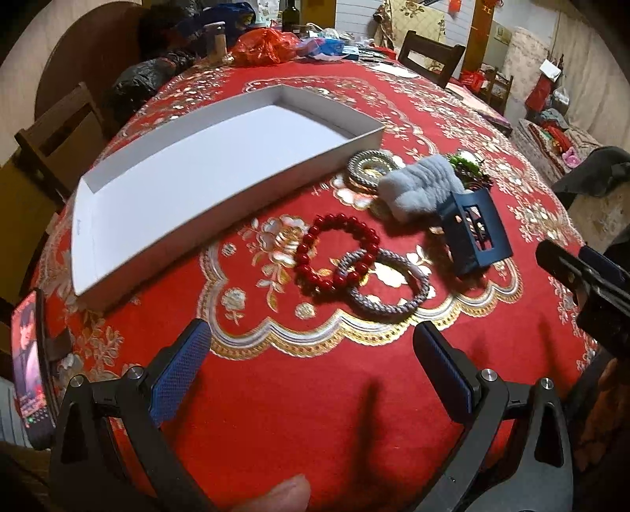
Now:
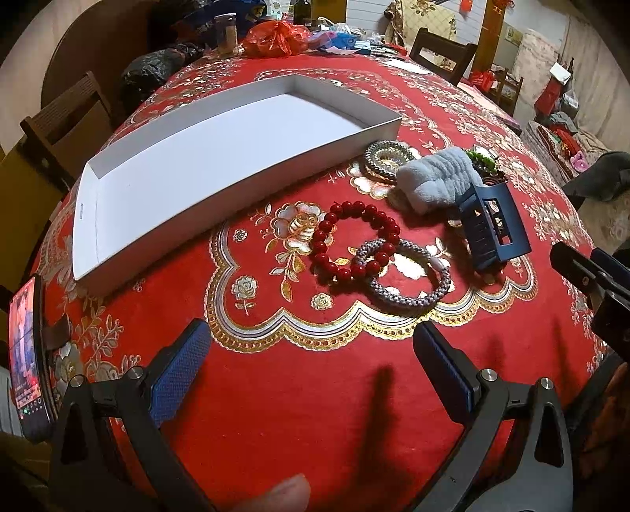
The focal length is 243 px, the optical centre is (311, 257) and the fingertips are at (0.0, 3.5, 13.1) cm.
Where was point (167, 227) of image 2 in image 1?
[163, 243]
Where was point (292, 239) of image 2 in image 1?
[277, 252]
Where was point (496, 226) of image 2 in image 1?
[478, 231]
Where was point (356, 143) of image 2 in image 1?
[340, 155]
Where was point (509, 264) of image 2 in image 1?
[492, 267]
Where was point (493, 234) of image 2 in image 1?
[473, 241]
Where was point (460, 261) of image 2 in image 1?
[441, 267]
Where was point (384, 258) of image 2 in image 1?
[363, 269]
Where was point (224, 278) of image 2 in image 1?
[214, 290]
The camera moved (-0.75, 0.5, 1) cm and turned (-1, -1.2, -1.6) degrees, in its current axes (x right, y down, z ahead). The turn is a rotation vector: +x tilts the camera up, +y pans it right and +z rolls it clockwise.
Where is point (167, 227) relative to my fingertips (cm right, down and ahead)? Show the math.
In image 1: (163, 243)
Lens distortion: too large to triangulate
Estimated depth ≈ 14.1 cm
Right of the camera ≈ -9.6 cm
Down from the camera ≈ -2.0 cm
From the fingertips = (right, down, depth) - fingertips = (-9.6, -2.0, 14.1) - (0.0, 3.5, 13.1) = (-9.6, -5.5, 1.0) cm
Between the fingers? no
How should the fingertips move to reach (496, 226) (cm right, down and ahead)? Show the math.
In image 1: (478, 231)
Lens distortion: too large to triangulate
Estimated depth ≈ 15.7 cm
Right of the camera ≈ 15.3 cm
Down from the camera ≈ -2.6 cm
From the fingertips = (right, down, depth) - fingertips = (15.3, -2.6, 15.7) - (0.0, 3.5, 13.1) = (15.3, -6.1, 2.6) cm
Between the fingers? no
